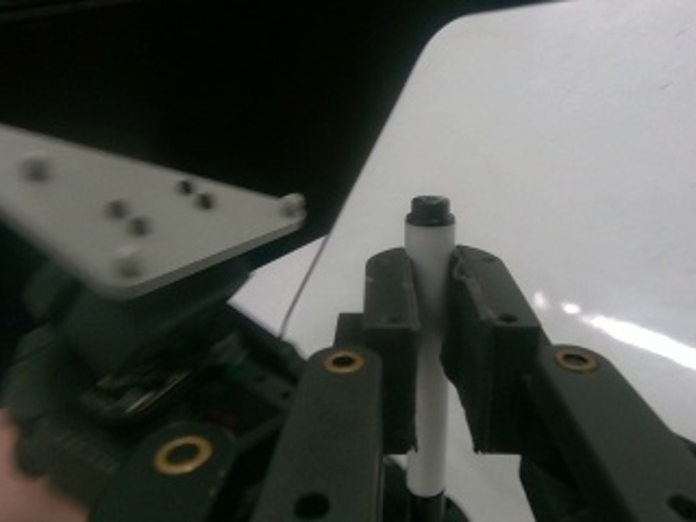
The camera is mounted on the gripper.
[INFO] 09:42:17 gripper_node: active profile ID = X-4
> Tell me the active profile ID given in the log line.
The active profile ID is X-4.
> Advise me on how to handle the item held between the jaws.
Keep a firm but gentle grip on the marker's barrel so it doesn't slip or get crushed.
> the depth at point (442, 490)?
12.3 centimeters
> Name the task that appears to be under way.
Gripping a marker near a whiteboard
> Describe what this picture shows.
Dark gripper jaws hold a white marker with a black end in front of a glossy white board, with a grey metal plate on the left and a dark background.
> How far away does the white marker near (429, 233) sit from the point where this was shot?
9.3 centimeters
